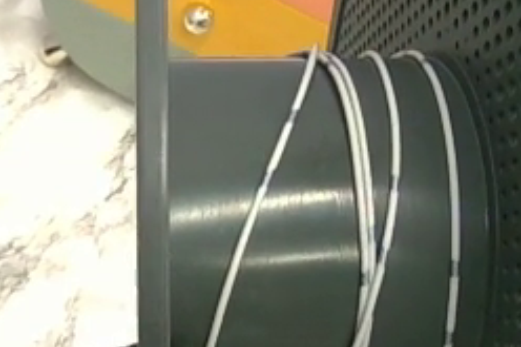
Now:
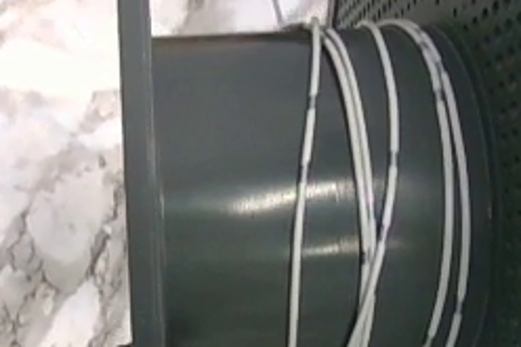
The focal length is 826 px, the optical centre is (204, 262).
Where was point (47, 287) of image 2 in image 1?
out of view
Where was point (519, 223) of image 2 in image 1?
moved
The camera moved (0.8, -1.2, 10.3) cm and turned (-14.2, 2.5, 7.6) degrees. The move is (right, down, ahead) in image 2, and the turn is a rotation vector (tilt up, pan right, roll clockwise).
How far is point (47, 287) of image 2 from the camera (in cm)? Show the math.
Same point in image 1: out of view, so can't triangulate
Depth ≈ 47.9 cm
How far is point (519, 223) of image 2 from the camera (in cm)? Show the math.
Same point in image 1: it moved, so can't triangulate
Depth ≈ 14.4 cm
